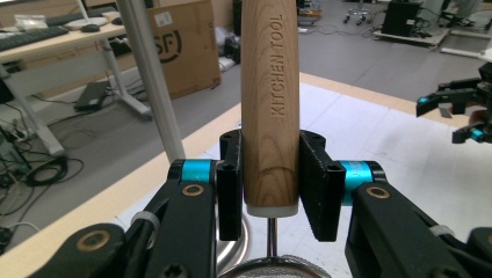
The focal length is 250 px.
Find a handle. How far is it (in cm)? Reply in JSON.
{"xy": [268, 31], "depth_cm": 9.0}
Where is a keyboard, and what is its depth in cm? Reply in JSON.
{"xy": [31, 36], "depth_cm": 123.2}
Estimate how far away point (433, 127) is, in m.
0.564
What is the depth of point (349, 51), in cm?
274.6
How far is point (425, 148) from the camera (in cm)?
51.0
